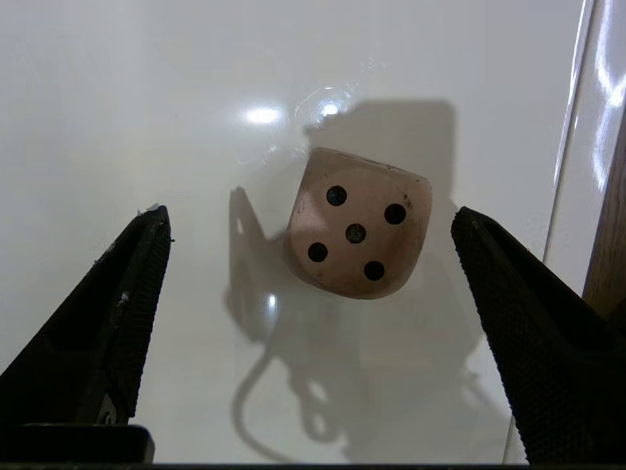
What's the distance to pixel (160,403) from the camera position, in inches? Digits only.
9.1
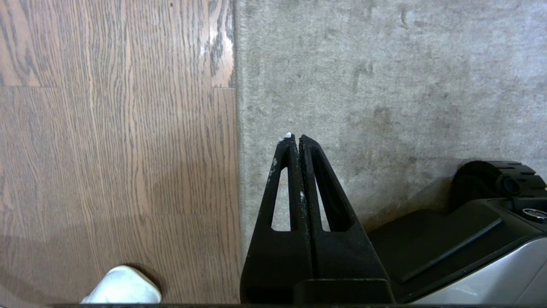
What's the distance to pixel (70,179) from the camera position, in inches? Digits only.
20.3
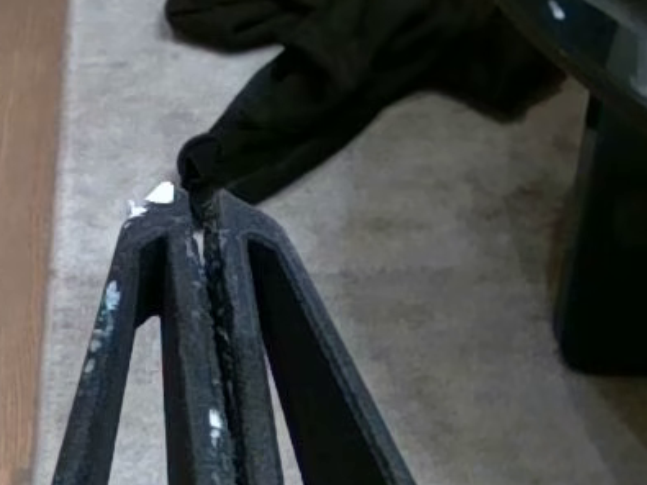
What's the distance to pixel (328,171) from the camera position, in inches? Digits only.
48.4
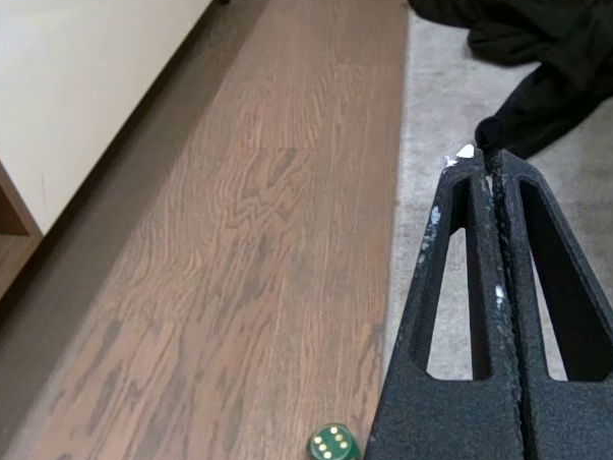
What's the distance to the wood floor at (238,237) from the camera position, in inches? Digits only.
42.2
